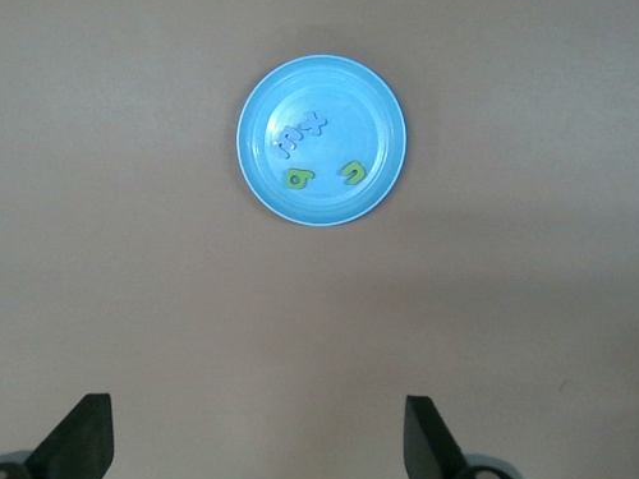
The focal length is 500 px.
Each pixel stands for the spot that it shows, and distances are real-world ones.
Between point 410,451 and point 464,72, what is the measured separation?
548 mm

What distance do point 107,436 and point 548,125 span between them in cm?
61.2

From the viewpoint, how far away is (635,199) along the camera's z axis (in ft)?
2.077

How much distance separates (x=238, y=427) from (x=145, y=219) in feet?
1.016

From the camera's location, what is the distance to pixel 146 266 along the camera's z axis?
632 millimetres

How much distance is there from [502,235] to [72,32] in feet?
1.928

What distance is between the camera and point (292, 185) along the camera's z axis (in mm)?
611

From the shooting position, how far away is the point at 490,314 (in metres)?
0.654

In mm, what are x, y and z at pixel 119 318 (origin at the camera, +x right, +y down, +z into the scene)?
(-267, 106, 644)

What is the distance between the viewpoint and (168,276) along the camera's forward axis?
2.084 feet

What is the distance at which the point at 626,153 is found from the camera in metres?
0.623

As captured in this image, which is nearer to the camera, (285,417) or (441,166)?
(441,166)

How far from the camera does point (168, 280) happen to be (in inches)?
25.04

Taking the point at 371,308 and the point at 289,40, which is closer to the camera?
the point at 289,40

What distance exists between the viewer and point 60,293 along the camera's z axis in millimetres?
636

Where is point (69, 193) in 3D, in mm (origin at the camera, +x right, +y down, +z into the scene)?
(-320, -59, 613)

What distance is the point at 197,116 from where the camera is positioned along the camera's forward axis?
60.1cm

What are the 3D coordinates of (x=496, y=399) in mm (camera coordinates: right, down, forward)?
(235, 213, 674)

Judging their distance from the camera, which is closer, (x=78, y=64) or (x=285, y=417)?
(x=78, y=64)

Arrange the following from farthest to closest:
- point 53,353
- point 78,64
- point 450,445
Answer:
point 53,353 > point 78,64 > point 450,445

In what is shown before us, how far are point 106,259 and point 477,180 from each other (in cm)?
48.2

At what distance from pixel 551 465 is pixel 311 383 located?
0.348 m

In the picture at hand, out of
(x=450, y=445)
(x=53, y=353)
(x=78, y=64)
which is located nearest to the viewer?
(x=450, y=445)
